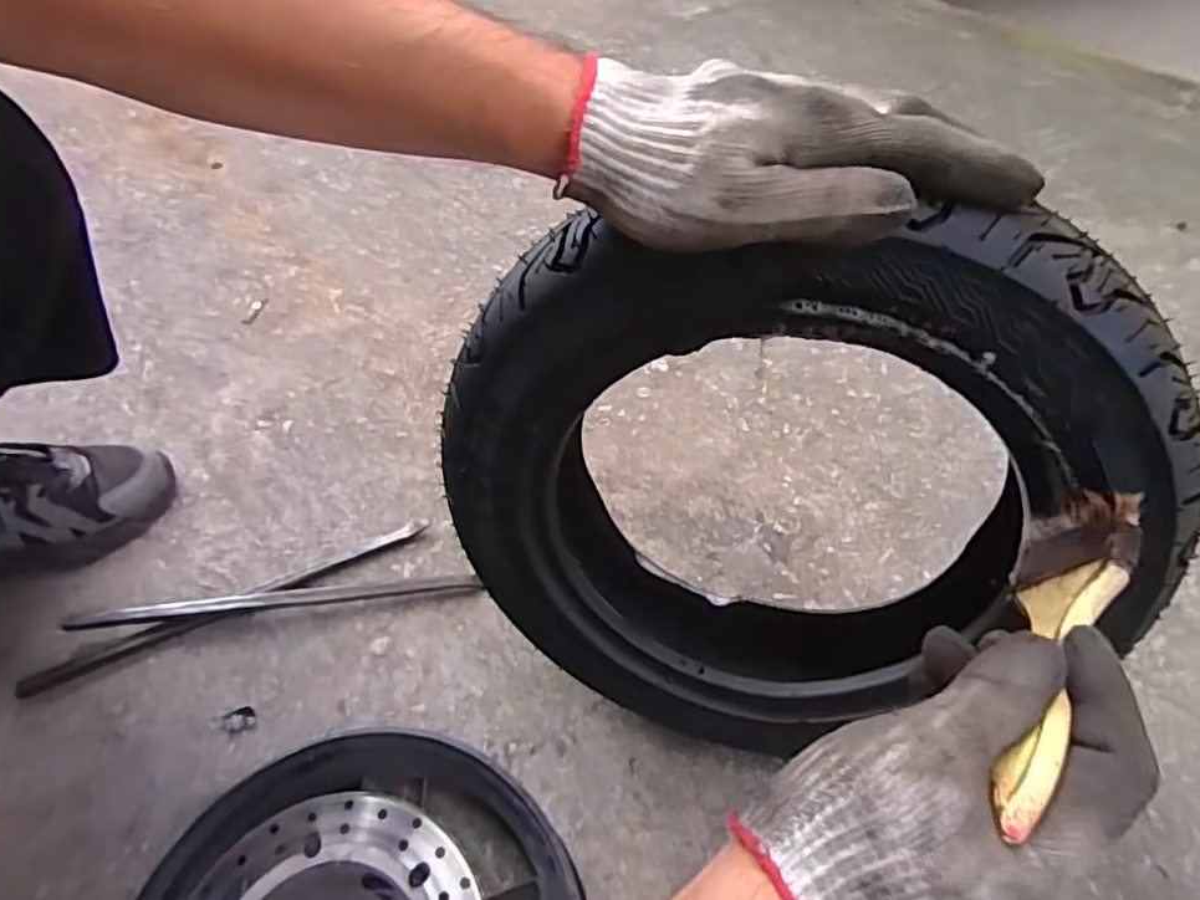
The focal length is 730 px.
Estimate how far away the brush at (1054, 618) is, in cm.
28.3
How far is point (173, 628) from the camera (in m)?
0.60
